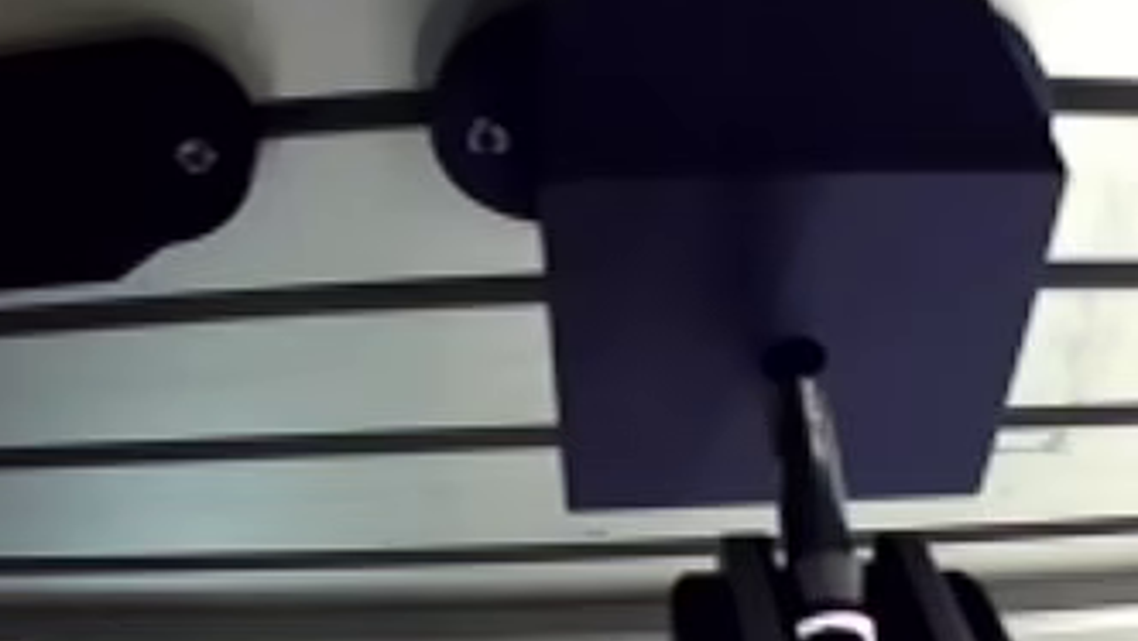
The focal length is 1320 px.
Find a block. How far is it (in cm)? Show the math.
Pixel: (755, 138)
Edge pixels: (539, 223), (1056, 201)
Apparent span = √((1056 − 539)² + (223 − 201)²) = 517 px
Physical span ≈ 7.3 cm
Distance = focal length × physical span ÷ apparent span = 1320 × 7.3 ÷ 517 = 18.6 cm
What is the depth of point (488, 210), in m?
0.25
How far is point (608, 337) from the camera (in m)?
0.20
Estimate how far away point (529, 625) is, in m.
0.38
